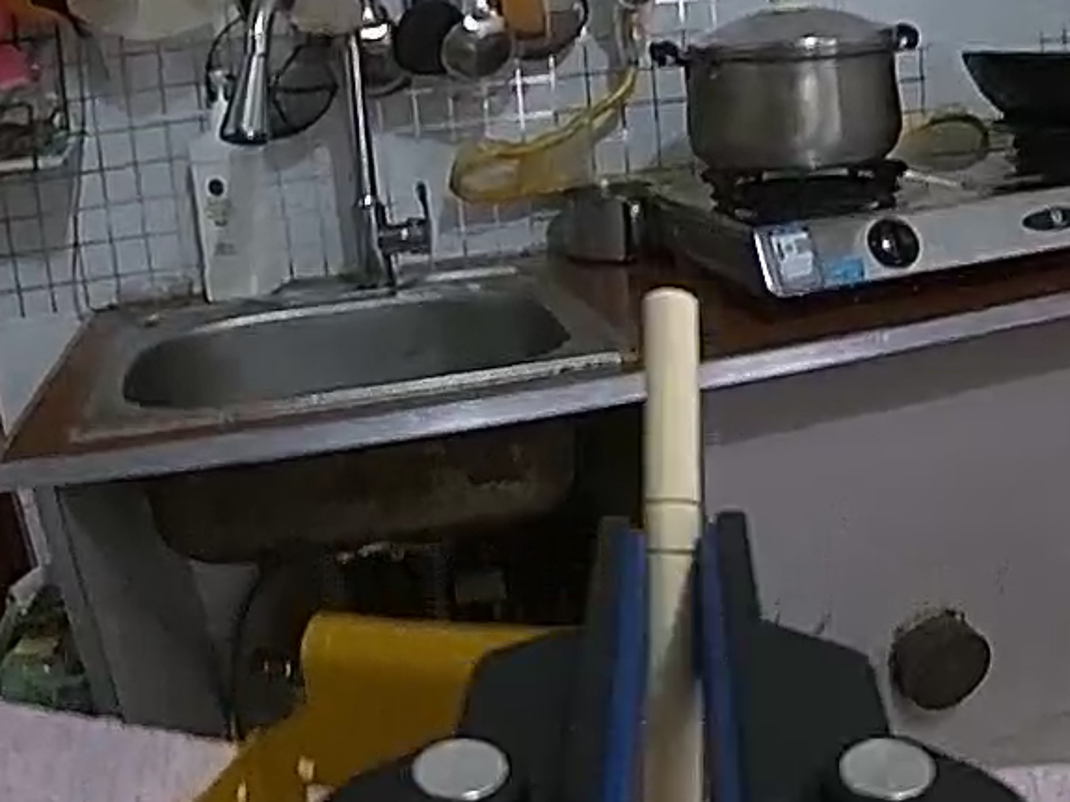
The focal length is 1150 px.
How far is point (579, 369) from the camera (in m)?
1.00
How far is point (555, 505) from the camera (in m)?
1.10
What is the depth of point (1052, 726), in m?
1.35
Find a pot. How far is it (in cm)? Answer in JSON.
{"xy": [789, 90], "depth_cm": 120.4}
